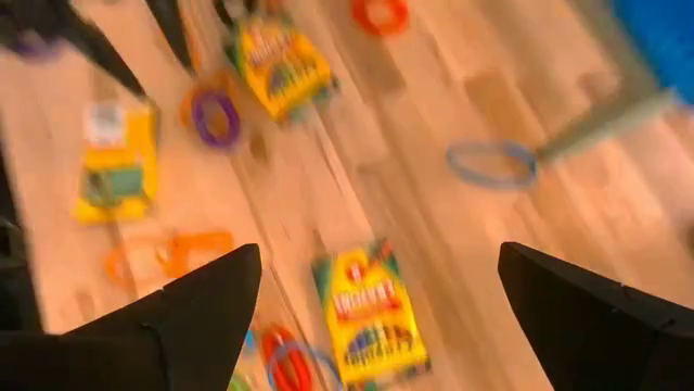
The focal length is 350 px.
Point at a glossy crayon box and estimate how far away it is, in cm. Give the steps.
Location: (380, 349)
Opposite edges: (328, 328), (410, 303)
Size in the image = sqrt((410 - 328)**2 + (328 - 303)**2) = 86 px
True size ~ 6.9 cm
Depth = focal length * true size / size in the image = 350 * 6.9 / 86 = 28.1 cm
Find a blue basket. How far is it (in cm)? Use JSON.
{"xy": [656, 21], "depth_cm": 31.1}
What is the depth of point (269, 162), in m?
0.329
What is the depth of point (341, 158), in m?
0.322
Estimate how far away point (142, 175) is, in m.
0.330
